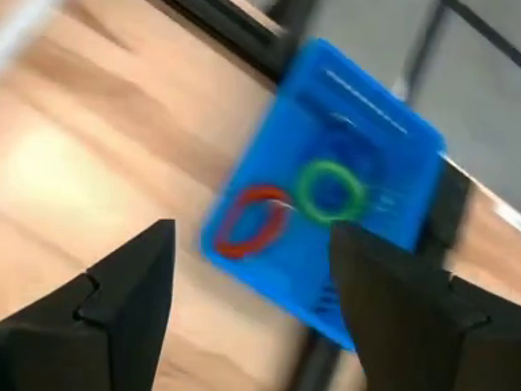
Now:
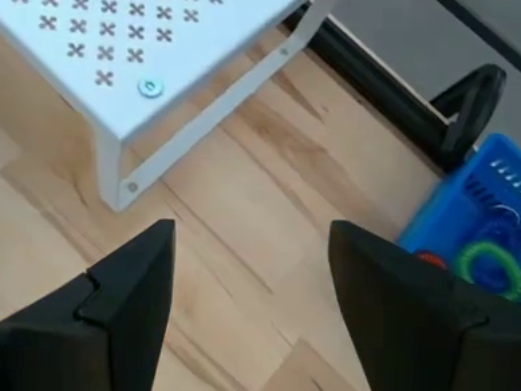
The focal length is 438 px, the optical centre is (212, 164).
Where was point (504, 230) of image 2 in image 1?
[340, 142]
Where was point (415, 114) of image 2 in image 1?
[237, 25]
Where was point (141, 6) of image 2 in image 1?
out of view
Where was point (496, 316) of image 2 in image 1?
on the gripper
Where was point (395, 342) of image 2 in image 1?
on the gripper
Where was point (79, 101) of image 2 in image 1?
out of view
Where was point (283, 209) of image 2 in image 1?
[94, 170]
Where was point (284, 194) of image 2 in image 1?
[93, 152]
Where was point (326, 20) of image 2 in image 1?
out of view
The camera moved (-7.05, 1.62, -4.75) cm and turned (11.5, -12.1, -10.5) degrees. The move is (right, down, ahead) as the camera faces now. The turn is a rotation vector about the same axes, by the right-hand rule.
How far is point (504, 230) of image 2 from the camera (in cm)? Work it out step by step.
Match in image 1: (340, 142)
Lens distortion: small
With the camera's turn undone = (340, 142) rotated by (-11.5, 12.1, 10.5) degrees = (445, 268)
Disparity in x = 445 - 504 = -59 px
Pixels from centre = 445 - 212 = 233 px
Depth = (focal length · move right - pixels from centre · move ahead) / disparity = (438 · (-7.05) - 233 · (-4.75)) / (-59) = (-3087.9 - (-1106.75)) / (-59) = -1981.15 / (-59) = 33.6 cm
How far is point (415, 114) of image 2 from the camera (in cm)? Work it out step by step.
Match in image 1: (237, 25)
Lens distortion: small
With the camera's turn undone = (237, 25) rotated by (-11.5, 12.1, 10.5) degrees = (346, 129)
Disparity in x = 346 - 415 = -69 px
Pixels from centre = 346 - 212 = 134 px
Depth = (focal length · move right - pixels from centre · move ahead) / disparity = (438 · (-7.05) - 134 · (-4.75)) / (-69) = (-3087.9 - (-636.5)) / (-69) = -2451.4 / (-69) = 35.5 cm
